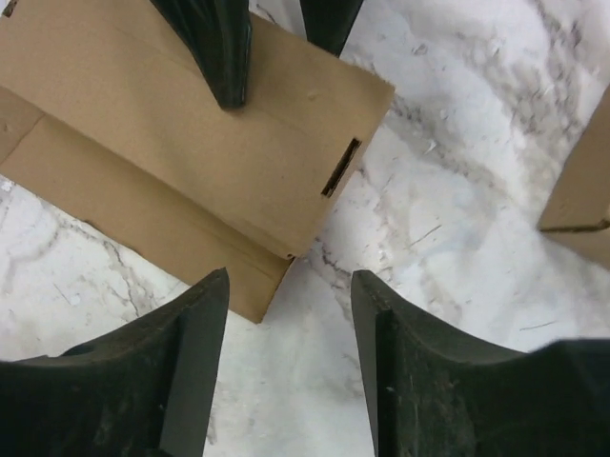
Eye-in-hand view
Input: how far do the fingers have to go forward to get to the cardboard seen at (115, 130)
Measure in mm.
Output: 67 mm
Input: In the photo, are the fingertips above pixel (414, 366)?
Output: yes
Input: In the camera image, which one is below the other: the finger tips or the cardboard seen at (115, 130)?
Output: the finger tips
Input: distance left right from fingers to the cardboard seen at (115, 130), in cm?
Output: left: 8.2 cm
